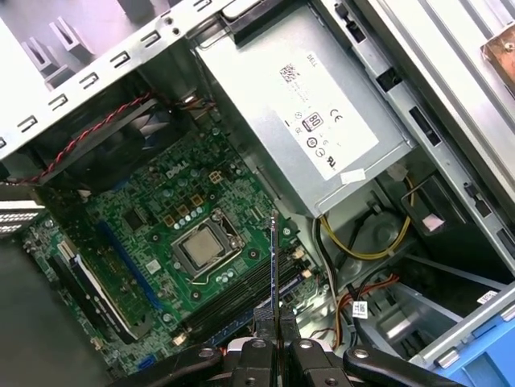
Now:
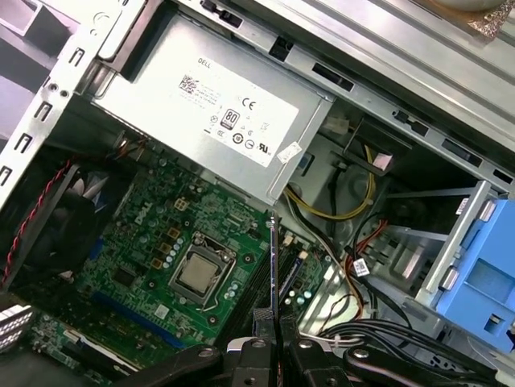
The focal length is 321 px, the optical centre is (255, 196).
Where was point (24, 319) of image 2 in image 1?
[28, 217]
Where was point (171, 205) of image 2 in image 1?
[206, 174]
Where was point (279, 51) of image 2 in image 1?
[386, 80]
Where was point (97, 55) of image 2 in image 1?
[221, 10]
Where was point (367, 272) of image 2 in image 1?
[365, 316]
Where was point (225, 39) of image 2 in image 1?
[341, 47]
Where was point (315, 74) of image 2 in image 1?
[409, 116]
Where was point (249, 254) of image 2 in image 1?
[256, 250]
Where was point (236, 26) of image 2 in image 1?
[358, 41]
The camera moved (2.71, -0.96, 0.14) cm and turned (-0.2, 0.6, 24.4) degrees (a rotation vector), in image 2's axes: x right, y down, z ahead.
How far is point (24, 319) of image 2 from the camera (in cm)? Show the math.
Same point in image 1: (28, 217)
Lens distortion: small
Corrected for the turn = (28, 217) rotated by (0.2, -0.6, -24.4) degrees = (52, 309)
Disparity in x = 52 - 24 = 28 px
Pixels from centre = 52 - 255 = -203 px
Depth = (focal length × move right - pixels from centre × move ahead) / disparity = (321 × 2.71 - (-203) × 0.14) / 28 = (869.91 - (-28.42)) / 28 = 898.33 / 28 = 32.1 cm
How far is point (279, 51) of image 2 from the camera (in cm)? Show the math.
Same point in image 1: (386, 80)
Lens distortion: small
Corrected for the turn = (386, 80) rotated by (0.2, -0.6, -24.4) degrees = (323, 36)
Disparity in x = 323 - 279 = 44 px
Pixels from centre = 323 - 255 = 68 px
Depth = (focal length × move right - pixels from centre × move ahead) / disparity = (321 × 2.71 - 68 × 0.14) / 44 = (869.91 - 9.52) / 44 = 860.39 / 44 = 19.6 cm
